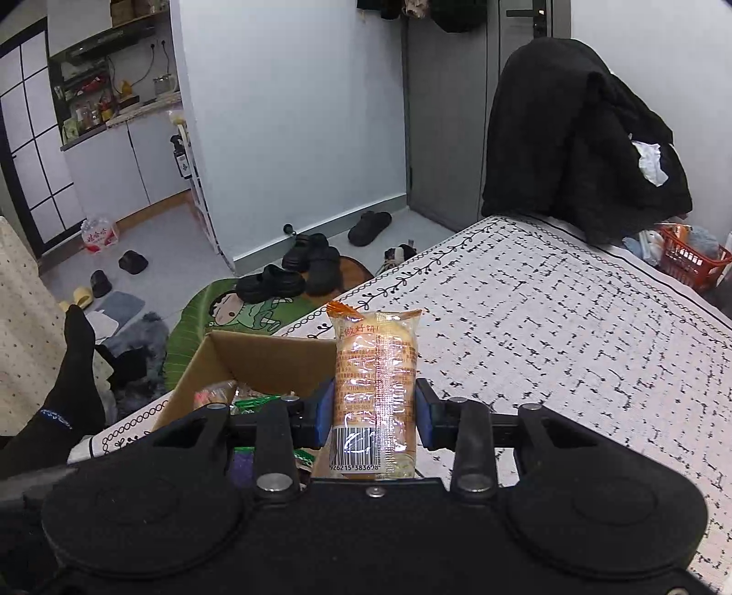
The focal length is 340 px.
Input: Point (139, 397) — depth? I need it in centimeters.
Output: 86.4 cm, roughly.
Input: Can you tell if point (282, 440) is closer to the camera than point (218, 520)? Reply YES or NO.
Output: NO
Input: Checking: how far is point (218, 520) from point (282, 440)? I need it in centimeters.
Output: The distance is about 3.0 cm.
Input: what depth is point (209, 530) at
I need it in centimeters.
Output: The depth is 4.0 cm.
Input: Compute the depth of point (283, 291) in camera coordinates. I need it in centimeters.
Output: Its depth is about 119.7 cm.
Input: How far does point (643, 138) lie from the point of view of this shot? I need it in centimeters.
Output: It's roughly 49.9 cm from the lens.
